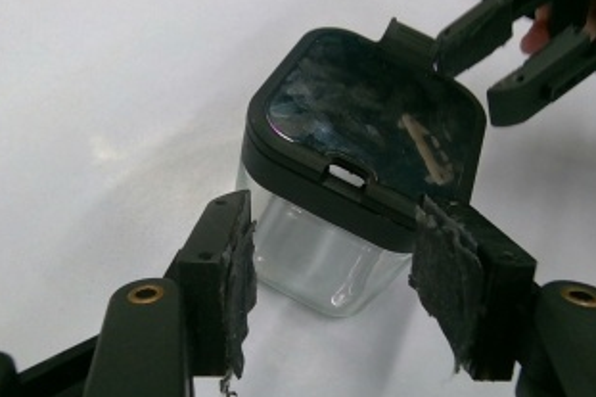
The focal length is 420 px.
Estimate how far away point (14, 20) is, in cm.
25.2
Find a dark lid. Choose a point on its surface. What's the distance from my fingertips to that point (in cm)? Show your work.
Where the fingertips would meet: pixel (331, 242), depth: about 11.2 cm
Dark lid: pixel (365, 129), depth: about 13.7 cm
Ahead = object depth - fingertip depth = 13.7 - 11.2 = 2.5 cm
Right of the fingertips: about 1.4 cm
Down from the fingertips: about -3.6 cm
Total distance = sqrt(ahead^2 + right^2 + down^2) = sqrt(2.5^2 + 1.4^2 + (-3.6)^2) = 4.6 cm
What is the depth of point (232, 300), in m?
0.08
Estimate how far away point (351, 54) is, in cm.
15.6
